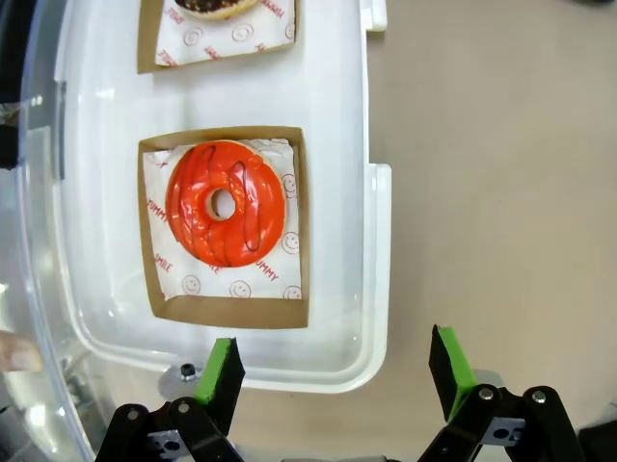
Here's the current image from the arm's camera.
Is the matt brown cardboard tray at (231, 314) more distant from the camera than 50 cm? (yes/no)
No

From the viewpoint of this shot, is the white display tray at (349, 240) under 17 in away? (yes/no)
Yes

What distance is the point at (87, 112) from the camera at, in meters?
Close to 0.274 m.

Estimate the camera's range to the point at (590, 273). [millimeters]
The point at (590, 273) sits about 239 mm away.

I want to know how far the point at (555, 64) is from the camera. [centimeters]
That's 21.4 cm.

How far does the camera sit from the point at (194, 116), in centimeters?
26.4 cm.

